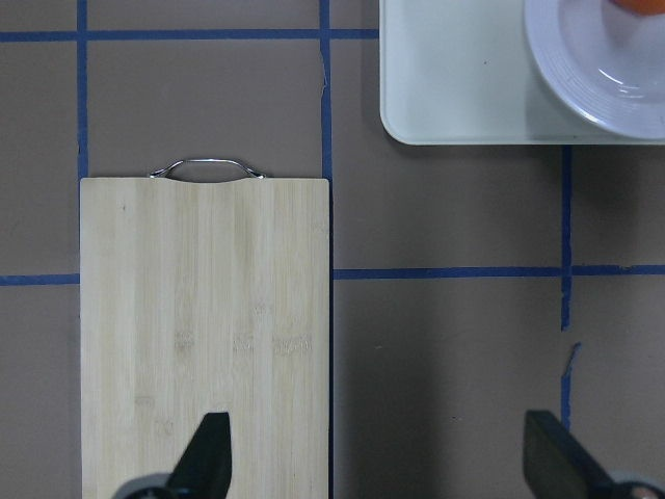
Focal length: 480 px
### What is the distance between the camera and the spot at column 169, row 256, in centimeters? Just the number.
47

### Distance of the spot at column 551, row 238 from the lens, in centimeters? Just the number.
48

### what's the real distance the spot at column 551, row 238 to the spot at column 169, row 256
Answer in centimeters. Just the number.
38

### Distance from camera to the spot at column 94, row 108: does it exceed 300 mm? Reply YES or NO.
YES.

